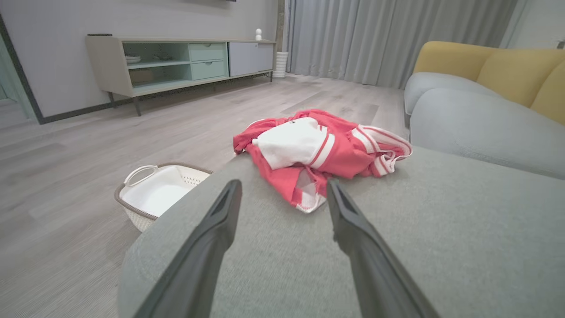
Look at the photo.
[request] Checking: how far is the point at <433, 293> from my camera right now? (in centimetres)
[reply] Its depth is about 19cm.
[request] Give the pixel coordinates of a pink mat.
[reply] I don't see any pink mat in this image.
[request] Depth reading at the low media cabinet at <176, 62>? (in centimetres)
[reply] Around 170cm.
